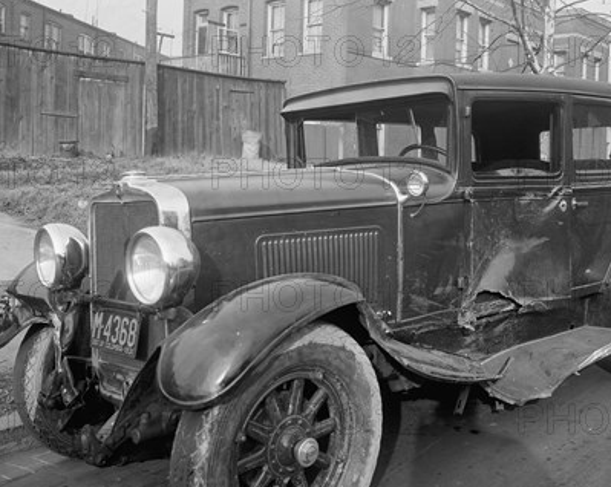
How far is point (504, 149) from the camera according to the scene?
176 inches

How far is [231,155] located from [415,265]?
16.3m

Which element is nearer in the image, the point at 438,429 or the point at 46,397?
the point at 46,397

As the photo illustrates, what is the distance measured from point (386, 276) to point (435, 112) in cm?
94

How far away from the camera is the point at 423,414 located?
462 cm

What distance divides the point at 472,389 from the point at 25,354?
91.2 inches

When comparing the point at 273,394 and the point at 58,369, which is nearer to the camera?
the point at 273,394

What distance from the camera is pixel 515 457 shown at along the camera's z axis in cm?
391

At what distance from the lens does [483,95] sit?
13.3 feet

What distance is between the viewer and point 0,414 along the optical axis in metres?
4.39

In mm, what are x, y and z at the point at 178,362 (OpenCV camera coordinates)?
(-432, 406, 2658)

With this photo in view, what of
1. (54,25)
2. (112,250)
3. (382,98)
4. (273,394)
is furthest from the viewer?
(54,25)

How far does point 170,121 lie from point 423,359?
15.7 meters

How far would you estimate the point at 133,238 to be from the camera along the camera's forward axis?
3.08 metres

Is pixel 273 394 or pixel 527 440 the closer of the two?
pixel 273 394

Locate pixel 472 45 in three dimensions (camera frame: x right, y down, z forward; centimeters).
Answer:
(509, -603, 2347)

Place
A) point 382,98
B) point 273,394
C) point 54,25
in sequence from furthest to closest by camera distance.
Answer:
point 54,25, point 382,98, point 273,394

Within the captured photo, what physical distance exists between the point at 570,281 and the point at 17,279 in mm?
3174

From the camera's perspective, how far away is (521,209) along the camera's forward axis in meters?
4.28

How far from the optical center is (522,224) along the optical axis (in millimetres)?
4286

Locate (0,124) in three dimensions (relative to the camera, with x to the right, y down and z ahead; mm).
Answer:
(-5962, -2318, 15760)

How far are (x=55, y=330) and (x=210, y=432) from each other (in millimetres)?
1394

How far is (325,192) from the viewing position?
140 inches
